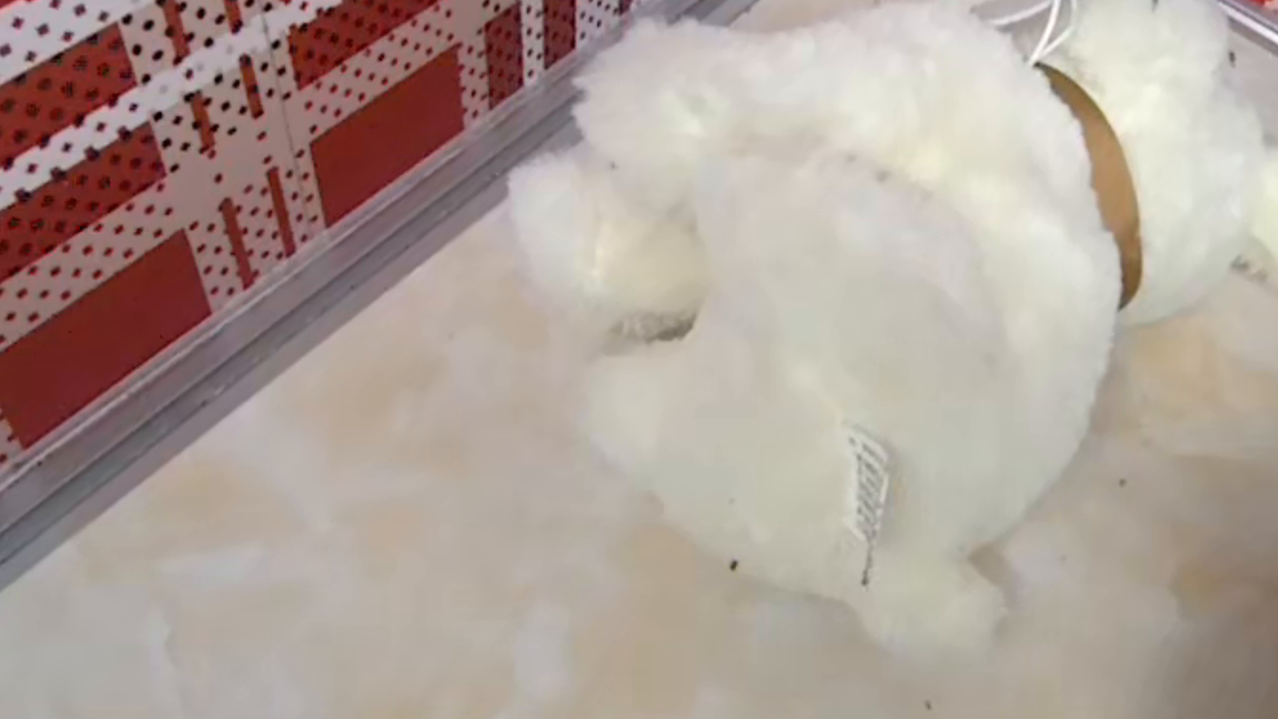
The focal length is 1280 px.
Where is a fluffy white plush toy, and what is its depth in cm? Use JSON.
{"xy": [862, 217], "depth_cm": 28.6}
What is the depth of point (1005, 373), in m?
0.307
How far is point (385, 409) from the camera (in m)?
0.370
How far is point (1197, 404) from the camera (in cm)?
42.1
